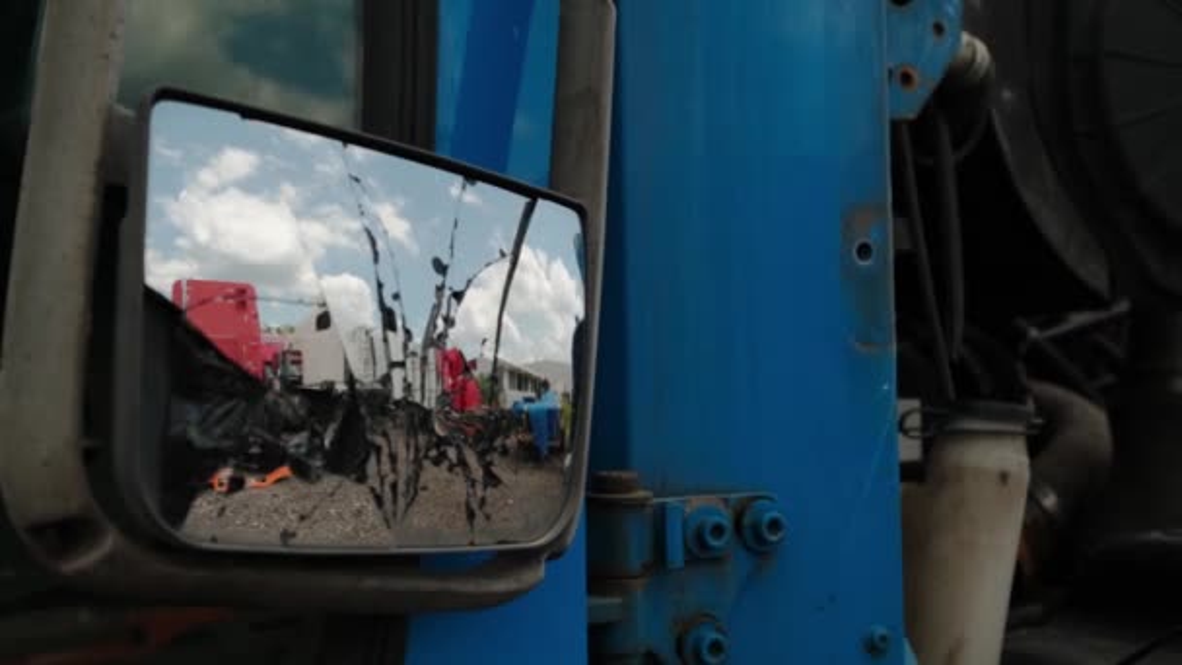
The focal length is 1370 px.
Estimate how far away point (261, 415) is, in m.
0.609
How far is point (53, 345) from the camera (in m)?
0.581
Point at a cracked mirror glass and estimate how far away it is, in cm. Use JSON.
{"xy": [352, 343], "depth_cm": 63.2}
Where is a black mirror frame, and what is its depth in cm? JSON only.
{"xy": [137, 314], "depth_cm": 58.2}
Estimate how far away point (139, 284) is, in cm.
58.6
